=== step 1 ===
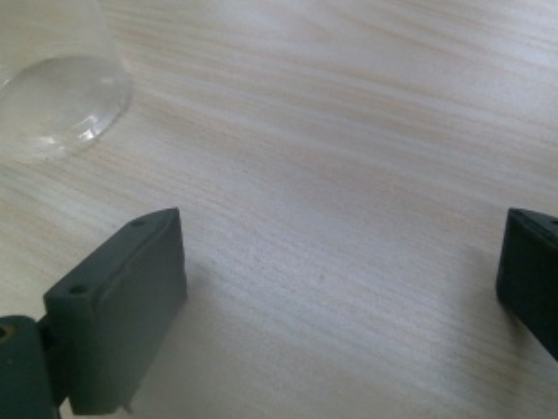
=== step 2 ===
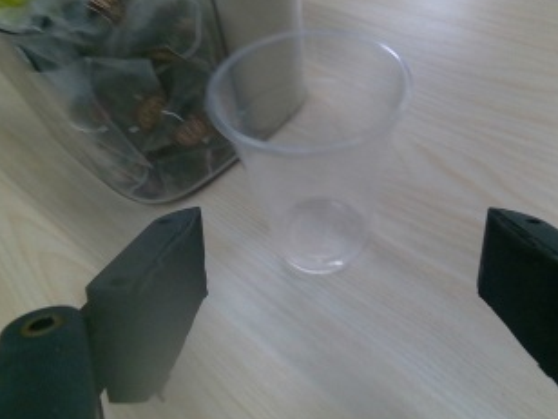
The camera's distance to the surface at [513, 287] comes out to 8.2 centimetres.
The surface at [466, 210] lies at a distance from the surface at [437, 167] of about 3.4 centimetres.
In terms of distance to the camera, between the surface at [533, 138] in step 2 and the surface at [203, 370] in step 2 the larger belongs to the surface at [533, 138] in step 2.
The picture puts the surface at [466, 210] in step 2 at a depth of 21.0 centimetres.
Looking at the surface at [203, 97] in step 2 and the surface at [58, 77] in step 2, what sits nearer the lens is the surface at [58, 77] in step 2.
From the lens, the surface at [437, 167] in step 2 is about 22.9 centimetres away.
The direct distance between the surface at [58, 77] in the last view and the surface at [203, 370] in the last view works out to 14.3 centimetres.
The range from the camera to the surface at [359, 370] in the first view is 9.7 centimetres.
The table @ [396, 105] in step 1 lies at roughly 13.5 centimetres from the camera.
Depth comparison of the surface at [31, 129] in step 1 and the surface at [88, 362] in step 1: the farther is the surface at [31, 129] in step 1.
